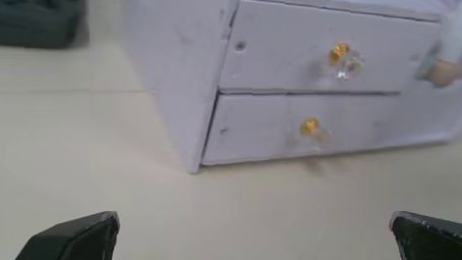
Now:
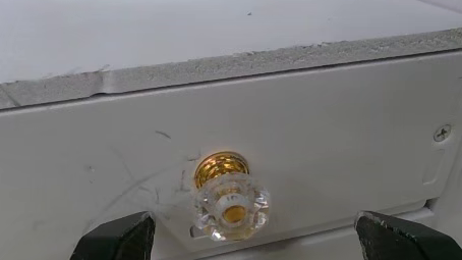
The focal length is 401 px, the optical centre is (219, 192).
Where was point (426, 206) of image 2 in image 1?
[397, 95]
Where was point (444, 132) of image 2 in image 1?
[415, 57]
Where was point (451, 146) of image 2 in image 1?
[415, 66]
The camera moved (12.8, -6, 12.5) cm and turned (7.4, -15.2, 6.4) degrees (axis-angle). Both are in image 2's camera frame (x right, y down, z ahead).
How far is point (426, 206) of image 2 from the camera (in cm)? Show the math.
Match in image 1: (397, 95)
Lens distortion: small
Without the rotation = (397, 95) rotated by (-7.4, 15.2, -6.4) degrees = (525, 109)
Shift in x = 525 - 426 = 99 px
Pixels from centre = 525 - 219 = 306 px
Depth = (focal length · move right - pixels from centre · move ahead) / shift = (401 · 12.8 - 306 · 12.5) / 99 = (5132.8 - 3825) / 99 = 1307.8 / 99 = 13.2 cm
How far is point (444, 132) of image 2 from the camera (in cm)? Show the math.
Match in image 1: (415, 57)
Lens distortion: small
Without the rotation = (415, 57) rotated by (-7.4, 15.2, -6.4) degrees = (540, 64)
Shift in x = 540 - 444 = 96 px
Pixels from centre = 540 - 219 = 321 px
Depth = (focal length · move right - pixels from centre · move ahead) / shift = (401 · 12.8 - 321 · 12.5) / 96 = (5132.8 - 4012.5) / 96 = 1120.3 / 96 = 11.7 cm
